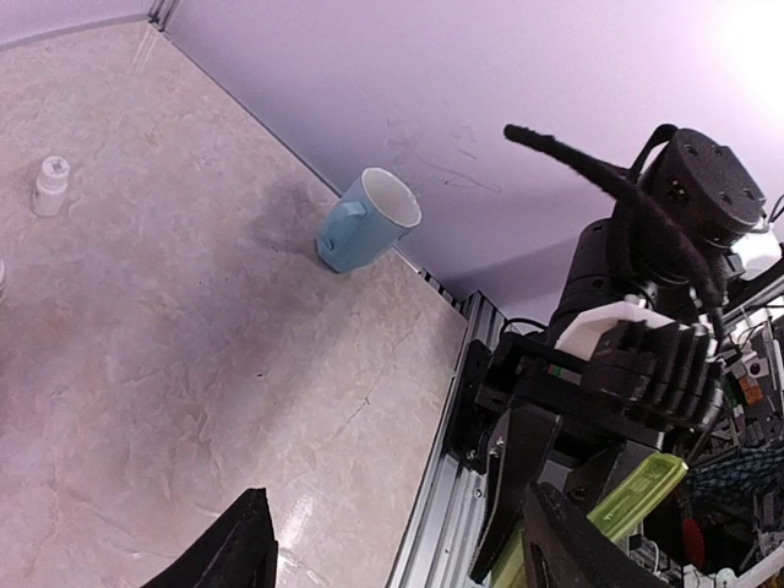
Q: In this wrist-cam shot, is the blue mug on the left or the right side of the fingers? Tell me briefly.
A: Left for the blue mug.
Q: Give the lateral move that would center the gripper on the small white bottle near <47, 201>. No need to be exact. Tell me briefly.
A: Looks like 0.29 m to the left.
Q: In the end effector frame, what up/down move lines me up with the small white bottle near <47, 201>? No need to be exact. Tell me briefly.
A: 0.04 m up in the wrist view.
